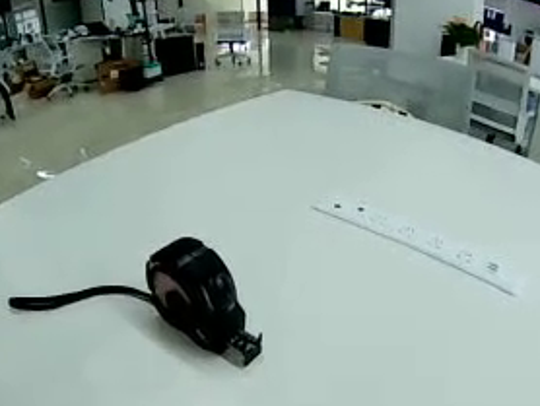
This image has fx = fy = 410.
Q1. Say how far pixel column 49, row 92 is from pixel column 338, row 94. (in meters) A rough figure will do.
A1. 4.7

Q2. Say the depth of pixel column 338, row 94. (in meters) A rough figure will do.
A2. 1.2

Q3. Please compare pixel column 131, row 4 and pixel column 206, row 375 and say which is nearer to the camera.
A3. pixel column 206, row 375

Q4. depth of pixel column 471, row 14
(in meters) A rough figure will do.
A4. 4.5

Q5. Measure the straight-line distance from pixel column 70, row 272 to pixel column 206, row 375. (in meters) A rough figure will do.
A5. 0.2

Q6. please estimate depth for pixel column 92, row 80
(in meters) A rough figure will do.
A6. 4.9

